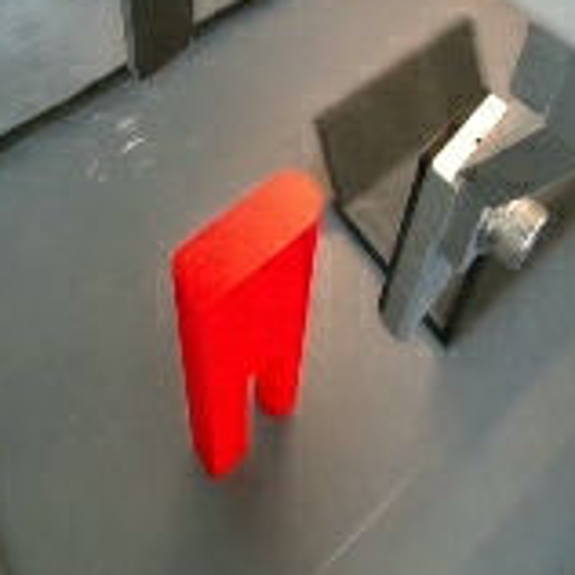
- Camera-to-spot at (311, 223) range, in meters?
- Around 0.19 m.
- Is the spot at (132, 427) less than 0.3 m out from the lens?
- yep
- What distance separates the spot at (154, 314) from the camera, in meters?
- 0.28 m.
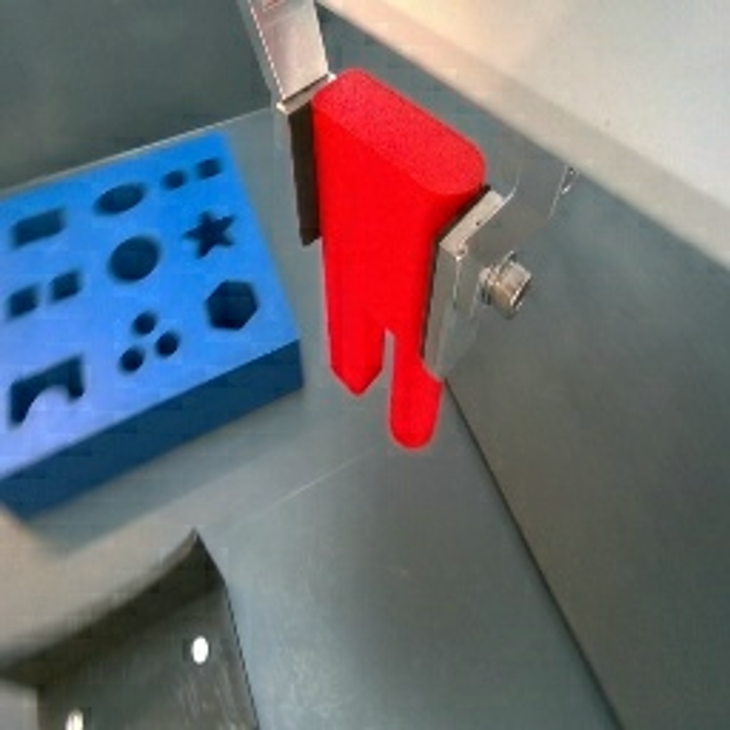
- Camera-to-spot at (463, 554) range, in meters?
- Around 0.33 m.
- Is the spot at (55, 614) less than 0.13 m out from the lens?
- nope
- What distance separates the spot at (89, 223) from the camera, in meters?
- 0.40 m.
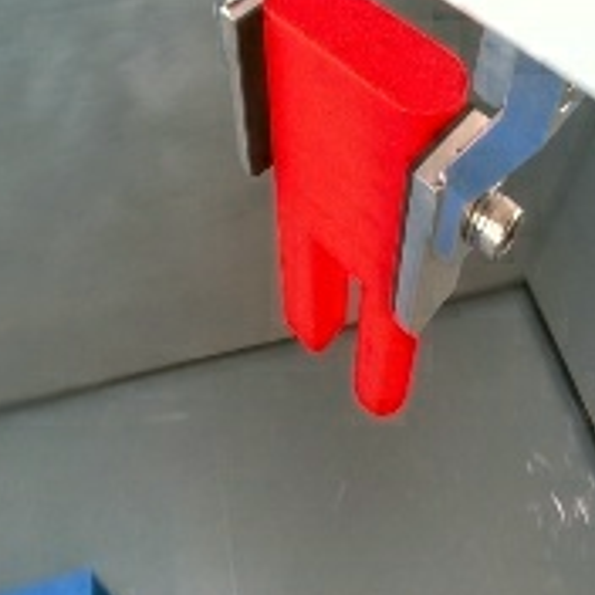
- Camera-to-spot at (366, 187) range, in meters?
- Around 0.13 m.
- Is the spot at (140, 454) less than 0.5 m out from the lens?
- yep
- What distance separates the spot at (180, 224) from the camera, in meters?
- 0.36 m.
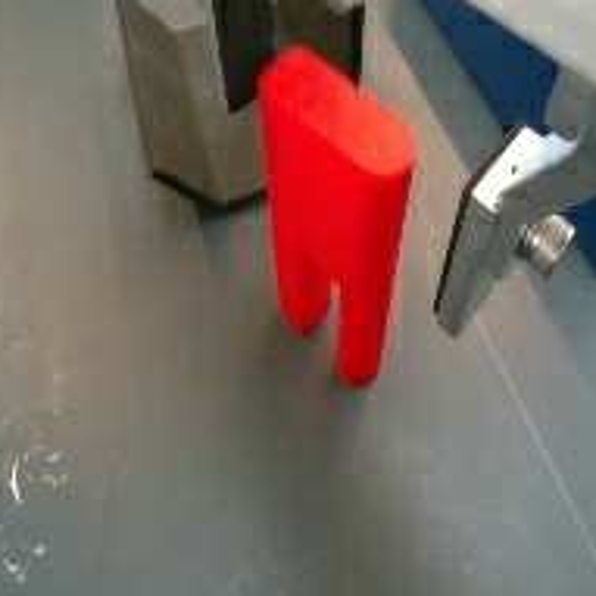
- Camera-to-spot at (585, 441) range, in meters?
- Around 0.20 m.
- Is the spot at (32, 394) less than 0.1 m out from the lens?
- nope
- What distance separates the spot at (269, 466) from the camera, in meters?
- 0.20 m.
